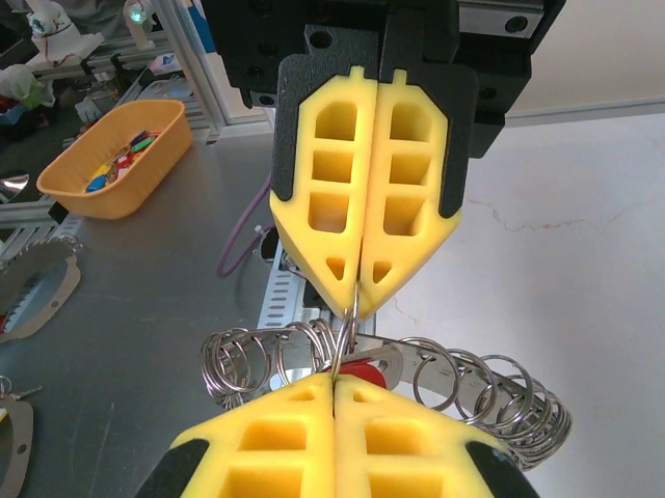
depth of the spot at pixel (x=126, y=258)	56.0 cm
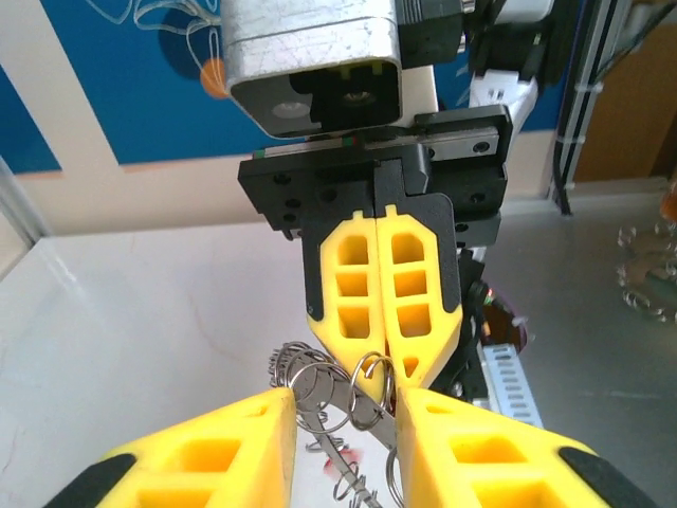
depth of the spot at pixel (x=227, y=40)	9.4 cm
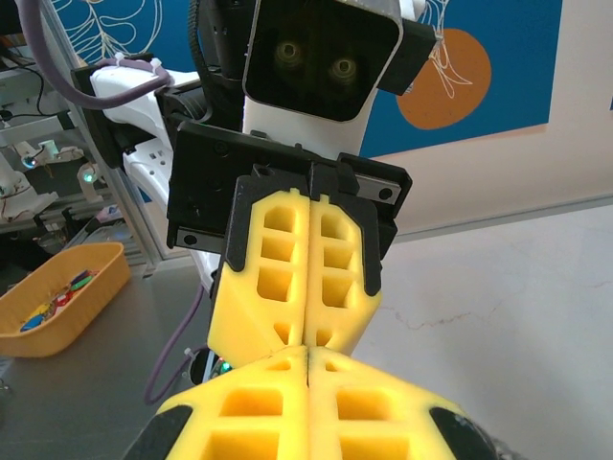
depth of the spot at pixel (x=99, y=218)	99.5 cm
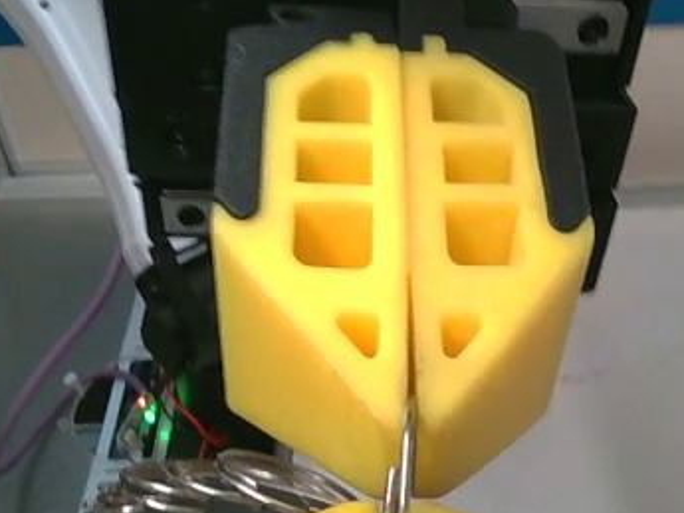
depth of the spot at pixel (x=151, y=381)	55.8 cm
